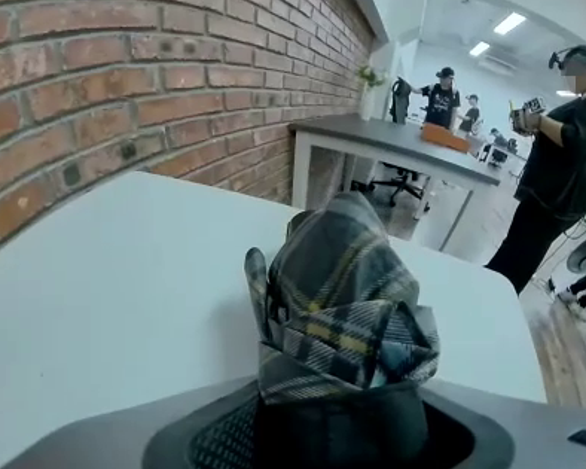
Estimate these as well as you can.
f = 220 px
real distance the surface at (222, 148) to the surface at (338, 78) (cm)	102
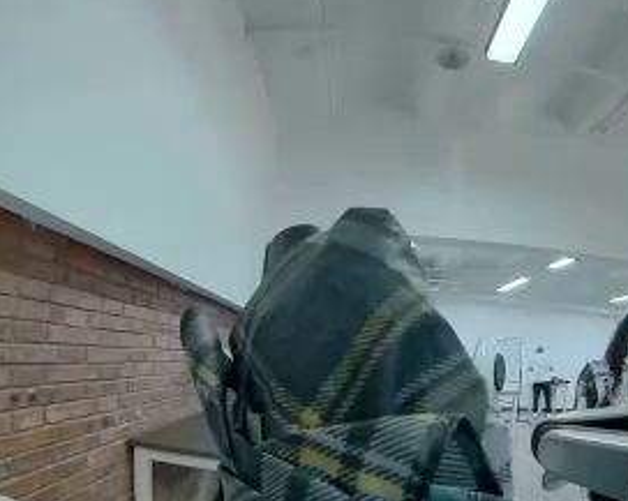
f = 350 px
real distance the surface at (462, 116) to the surface at (266, 213) (cm)	189
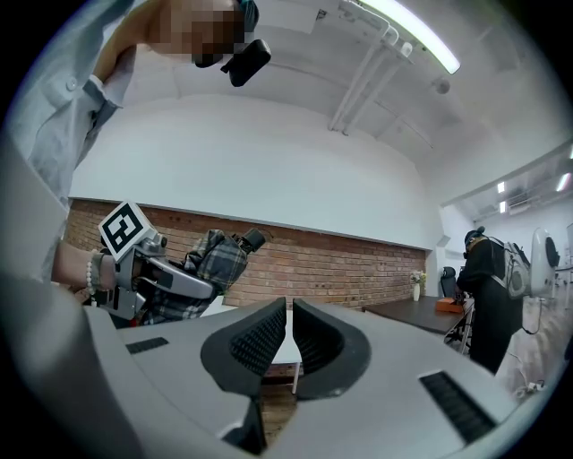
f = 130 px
real distance the surface at (294, 255) to the surface at (228, 137) (cm)	137
